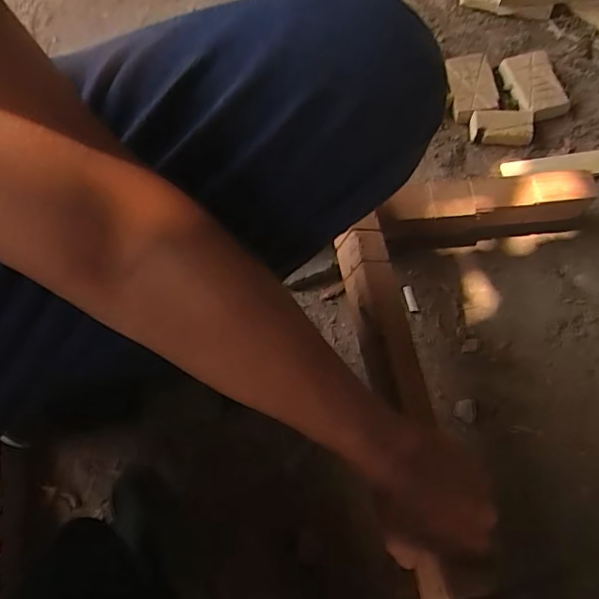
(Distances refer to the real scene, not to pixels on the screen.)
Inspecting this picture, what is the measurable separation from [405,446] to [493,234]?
355mm

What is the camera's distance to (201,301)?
237mm

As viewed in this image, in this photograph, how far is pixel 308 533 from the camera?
1.630 ft

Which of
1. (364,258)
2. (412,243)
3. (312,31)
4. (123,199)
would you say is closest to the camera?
(123,199)

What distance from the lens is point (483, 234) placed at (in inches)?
24.05

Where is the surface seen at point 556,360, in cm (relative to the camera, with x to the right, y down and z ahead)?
(26.5, 6.3, 55.3)

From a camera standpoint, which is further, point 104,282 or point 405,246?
point 405,246

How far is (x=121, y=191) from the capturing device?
191 mm

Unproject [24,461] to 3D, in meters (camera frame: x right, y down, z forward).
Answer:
(-0.265, 0.156, 0.516)

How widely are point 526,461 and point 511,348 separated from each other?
0.369ft

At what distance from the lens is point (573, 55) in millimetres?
700

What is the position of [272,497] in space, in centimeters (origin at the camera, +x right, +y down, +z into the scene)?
(-2.5, 18.7, 50.5)

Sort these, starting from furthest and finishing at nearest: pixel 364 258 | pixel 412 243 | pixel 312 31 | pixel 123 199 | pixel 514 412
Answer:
pixel 412 243 > pixel 514 412 > pixel 364 258 > pixel 312 31 > pixel 123 199

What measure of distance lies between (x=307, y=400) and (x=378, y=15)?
0.20 metres

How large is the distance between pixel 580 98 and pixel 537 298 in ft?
0.94

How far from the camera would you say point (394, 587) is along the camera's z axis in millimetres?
470

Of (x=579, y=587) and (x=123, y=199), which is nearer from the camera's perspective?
(x=123, y=199)

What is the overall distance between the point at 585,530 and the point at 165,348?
46.6 cm

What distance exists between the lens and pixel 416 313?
590 millimetres

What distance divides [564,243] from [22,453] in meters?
0.61

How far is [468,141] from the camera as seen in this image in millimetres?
669

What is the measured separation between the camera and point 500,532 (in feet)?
1.71

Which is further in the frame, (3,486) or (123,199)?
(3,486)
